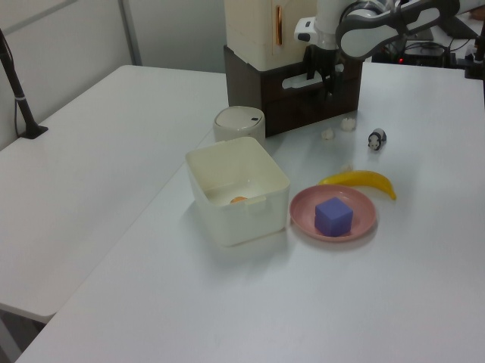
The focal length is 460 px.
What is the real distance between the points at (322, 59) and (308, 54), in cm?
10.1
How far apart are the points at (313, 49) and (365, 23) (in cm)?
23.4
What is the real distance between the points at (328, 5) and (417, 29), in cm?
21.9
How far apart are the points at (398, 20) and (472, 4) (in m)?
0.14
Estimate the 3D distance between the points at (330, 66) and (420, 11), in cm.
31.6
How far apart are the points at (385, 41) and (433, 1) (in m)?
0.12
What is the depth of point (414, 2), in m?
0.92
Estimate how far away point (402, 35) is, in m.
0.96
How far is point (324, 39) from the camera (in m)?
1.13
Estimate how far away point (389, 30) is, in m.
0.96
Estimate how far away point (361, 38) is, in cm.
98.9
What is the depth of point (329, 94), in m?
1.27
